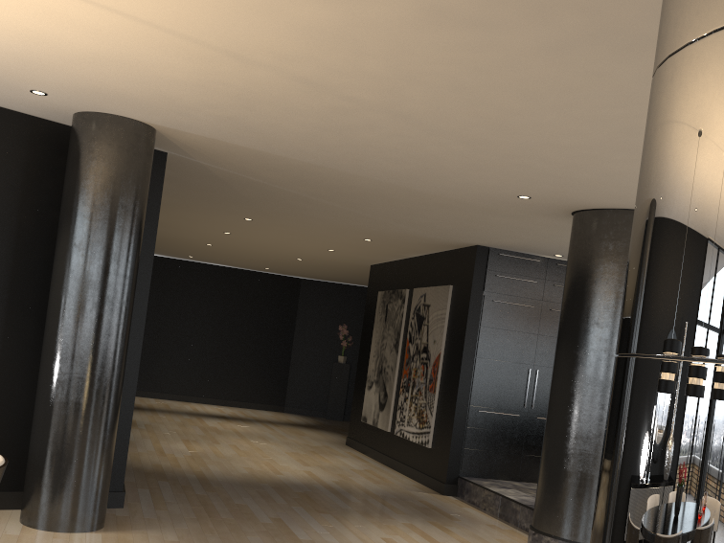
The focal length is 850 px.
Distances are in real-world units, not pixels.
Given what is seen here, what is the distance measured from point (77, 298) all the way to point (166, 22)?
2292mm

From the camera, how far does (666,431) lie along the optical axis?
59.2 inches

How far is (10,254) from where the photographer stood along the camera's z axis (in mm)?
5774

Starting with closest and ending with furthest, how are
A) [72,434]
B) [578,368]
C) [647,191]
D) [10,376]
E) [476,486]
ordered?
[647,191] → [72,434] → [10,376] → [578,368] → [476,486]

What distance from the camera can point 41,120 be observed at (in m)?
5.92

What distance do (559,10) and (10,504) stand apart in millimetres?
4811

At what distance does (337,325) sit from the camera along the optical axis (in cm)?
1699

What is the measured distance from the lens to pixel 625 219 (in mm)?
6410

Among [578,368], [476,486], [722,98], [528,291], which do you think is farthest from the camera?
[528,291]

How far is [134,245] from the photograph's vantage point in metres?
5.67

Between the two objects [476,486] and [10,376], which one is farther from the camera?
[476,486]

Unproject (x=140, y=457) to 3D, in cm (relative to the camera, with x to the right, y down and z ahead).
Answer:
(-235, 197, 878)

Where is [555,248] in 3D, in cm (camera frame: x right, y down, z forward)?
(199, -23, 879)

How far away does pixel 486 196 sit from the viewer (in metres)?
6.64

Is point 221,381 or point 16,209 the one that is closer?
point 16,209

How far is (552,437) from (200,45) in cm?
406

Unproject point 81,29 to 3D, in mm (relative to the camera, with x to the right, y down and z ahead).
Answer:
(-1302, -1119, 4020)

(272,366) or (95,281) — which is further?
(272,366)

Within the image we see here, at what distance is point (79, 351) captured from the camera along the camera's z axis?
5410 mm

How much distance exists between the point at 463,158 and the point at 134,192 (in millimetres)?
2163

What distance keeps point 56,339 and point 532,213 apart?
387cm

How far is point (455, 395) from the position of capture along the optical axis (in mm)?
9126

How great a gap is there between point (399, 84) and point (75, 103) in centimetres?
233
